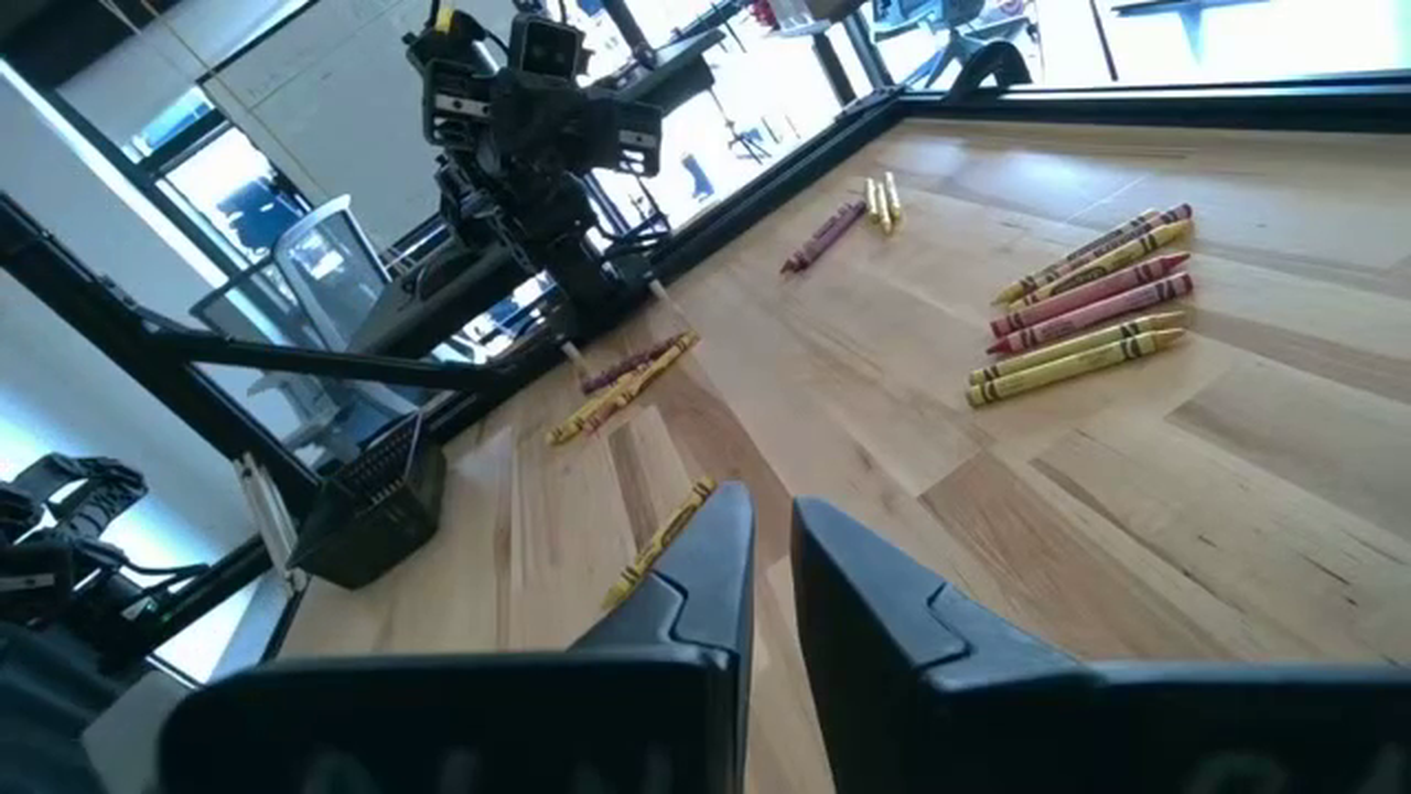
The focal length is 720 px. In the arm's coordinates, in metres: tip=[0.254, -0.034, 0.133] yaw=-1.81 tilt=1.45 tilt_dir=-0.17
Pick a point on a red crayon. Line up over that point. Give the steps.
Red crayon: pixel (1173, 285)
Where the gripper would land: below the picture
Gap right in the picture ≈ 0.145 m
Gap up in the picture ≈ 0.216 m
Picture right, in the arm's axes = (cos(yaw), sin(yaw)) = (cos(-1.81), sin(-1.81)) = (-0.237, -0.972)
Picture up, in the arm's axes = (-sin(yaw), cos(yaw)) = (0.972, -0.237)
Move = gap right * picture right + gap up * picture up = 0.145 * (-0.237, -0.972) + 0.216 * (0.972, -0.237) = (0.176, -0.192) m
New position = tip + move = (0.254, -0.034) + (0.176, -0.192) = (0.430, -0.226) m
Length of the move = sqrt(0.176^2 + (-0.192)^2) = 0.260 m
Lined up already (within 0.02 m)? 0.260 >= 0.02, so no
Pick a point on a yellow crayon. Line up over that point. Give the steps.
Yellow crayon: pixel (1094, 360)
Where the gripper would land: below the picture
Gap right in the picture ≈ 0.097 m
Gap up in the picture ≈ 0.193 m
Picture right, in the arm's axes = (cos(yaw), sin(yaw)) = (cos(-1.81), sin(-1.81)) = (-0.237, -0.972)
Picture up, in the arm's axes = (-sin(yaw), cos(yaw)) = (0.972, -0.237)
Move = gap right * picture right + gap up * picture up = 0.097 * (-0.237, -0.972) + 0.193 * (0.972, -0.237) = (0.165, -0.140) m
New position = tip + move = (0.254, -0.034) + (0.165, -0.140) = (0.419, -0.174) m
Length of the move = sqrt(0.165^2 + (-0.140)^2) = 0.216 m
Lined up already (within 0.02 m)? 0.216 >= 0.02, so no
